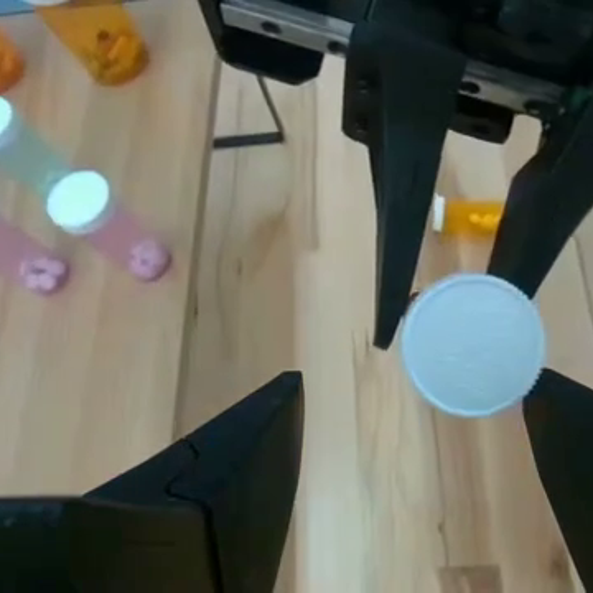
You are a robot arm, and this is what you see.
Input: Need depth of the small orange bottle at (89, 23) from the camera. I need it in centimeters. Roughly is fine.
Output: The small orange bottle at (89, 23) sits about 28 centimeters away.
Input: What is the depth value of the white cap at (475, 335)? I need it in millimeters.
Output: About 93 millimeters from the camera.
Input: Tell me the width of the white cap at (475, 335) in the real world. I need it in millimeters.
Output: 25 millimeters or so.
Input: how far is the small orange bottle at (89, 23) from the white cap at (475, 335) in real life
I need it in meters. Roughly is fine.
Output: They're about 0.29 meters apart.
